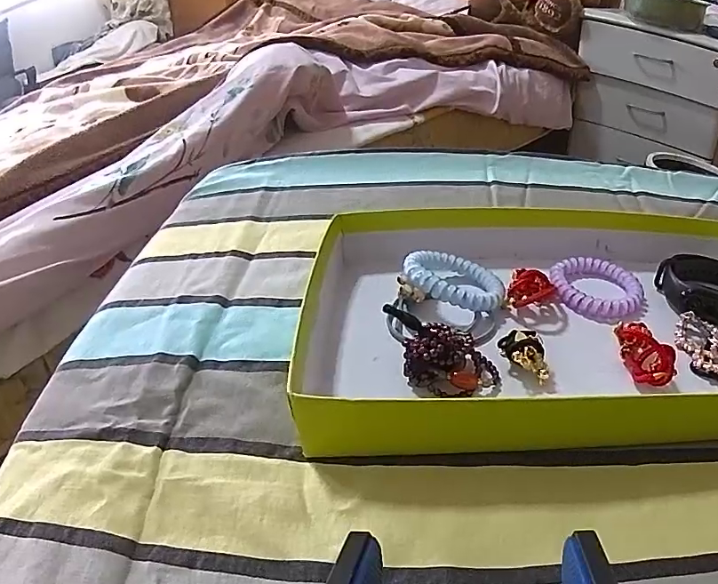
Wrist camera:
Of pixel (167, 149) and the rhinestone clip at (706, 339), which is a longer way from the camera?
pixel (167, 149)
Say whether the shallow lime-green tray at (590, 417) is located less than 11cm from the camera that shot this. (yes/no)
no
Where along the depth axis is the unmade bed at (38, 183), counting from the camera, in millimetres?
698
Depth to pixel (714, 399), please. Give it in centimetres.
17.5
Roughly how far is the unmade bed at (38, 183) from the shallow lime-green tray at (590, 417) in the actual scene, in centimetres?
79.3
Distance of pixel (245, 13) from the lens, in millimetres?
1986
